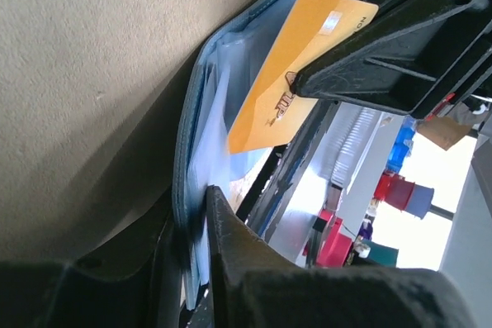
**In the left-right direction, how far is the orange-gold credit card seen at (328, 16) from the fingers? (in millimetres) Leave out the unit. Use signs: + is left.**
-54

**How far ahead of the fingertips, in the direction they point, is the orange-gold credit card? (in millimetres) Leave out the unit.**
48

